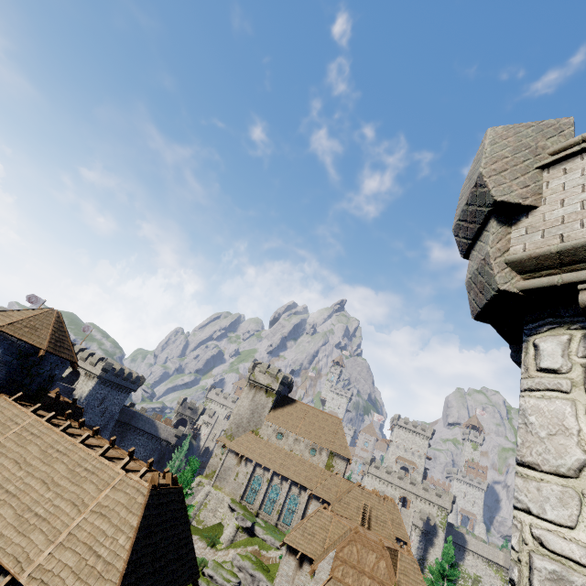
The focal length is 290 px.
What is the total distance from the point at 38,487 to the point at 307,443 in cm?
4231

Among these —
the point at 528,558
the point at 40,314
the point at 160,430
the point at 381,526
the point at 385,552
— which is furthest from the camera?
the point at 160,430

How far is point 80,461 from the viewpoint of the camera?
12.8 metres

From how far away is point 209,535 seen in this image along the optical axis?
3775cm

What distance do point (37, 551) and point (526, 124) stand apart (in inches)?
711

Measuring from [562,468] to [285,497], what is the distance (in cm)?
4839

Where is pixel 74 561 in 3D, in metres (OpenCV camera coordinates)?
(-7.43, 9.14, 9.97)

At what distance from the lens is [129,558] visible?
10250mm

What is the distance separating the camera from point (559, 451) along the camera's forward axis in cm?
284

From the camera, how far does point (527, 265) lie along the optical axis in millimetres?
3670

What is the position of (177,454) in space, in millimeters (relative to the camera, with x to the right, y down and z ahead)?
(-23126, 32266, 58500)

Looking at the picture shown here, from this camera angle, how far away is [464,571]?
231 ft

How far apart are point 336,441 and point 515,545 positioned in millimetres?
50914

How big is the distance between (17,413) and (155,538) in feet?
30.8

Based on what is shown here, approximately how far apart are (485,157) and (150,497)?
15.7m

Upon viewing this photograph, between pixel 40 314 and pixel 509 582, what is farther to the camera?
pixel 40 314

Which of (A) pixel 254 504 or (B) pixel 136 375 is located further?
(B) pixel 136 375

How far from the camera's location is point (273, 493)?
4306 cm

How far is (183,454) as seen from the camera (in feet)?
196

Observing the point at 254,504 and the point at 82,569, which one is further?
the point at 254,504

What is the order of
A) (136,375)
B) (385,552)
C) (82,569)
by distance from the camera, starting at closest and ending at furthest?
(82,569) → (385,552) → (136,375)

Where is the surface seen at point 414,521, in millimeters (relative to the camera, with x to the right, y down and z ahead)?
(27768, 52288, 67062)

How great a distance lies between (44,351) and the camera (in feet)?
55.0
